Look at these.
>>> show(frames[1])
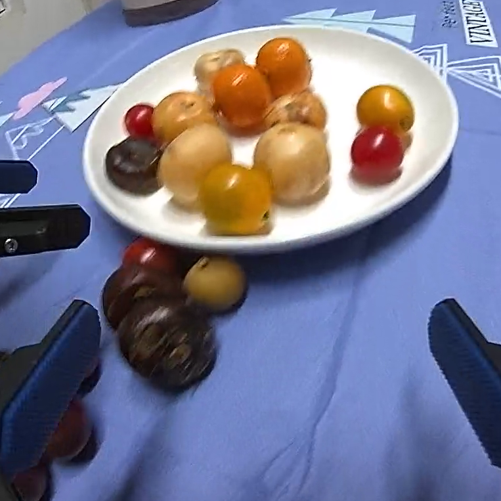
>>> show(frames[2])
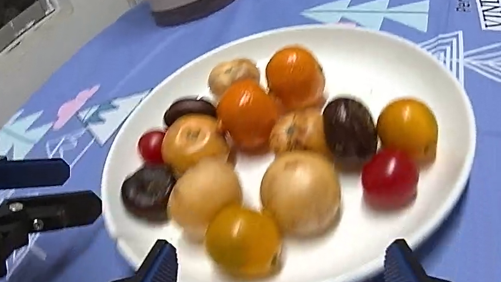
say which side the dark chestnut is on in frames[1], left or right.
Left.

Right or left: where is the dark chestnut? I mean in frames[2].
Right.

